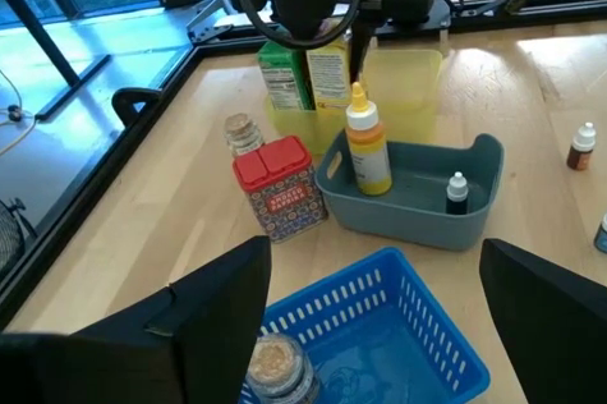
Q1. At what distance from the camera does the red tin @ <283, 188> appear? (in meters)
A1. It's about 0.362 m away.

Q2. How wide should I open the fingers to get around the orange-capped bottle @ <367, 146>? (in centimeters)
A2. Just about 3.5 cm.

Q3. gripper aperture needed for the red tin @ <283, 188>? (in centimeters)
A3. I'd put it at 6.1 cm.

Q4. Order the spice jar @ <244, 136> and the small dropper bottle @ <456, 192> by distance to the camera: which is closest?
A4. The small dropper bottle sits closer.

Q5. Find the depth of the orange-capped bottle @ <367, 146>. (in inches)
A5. 14.8 in.

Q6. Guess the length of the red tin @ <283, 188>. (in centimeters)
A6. Maybe 9.1 cm.

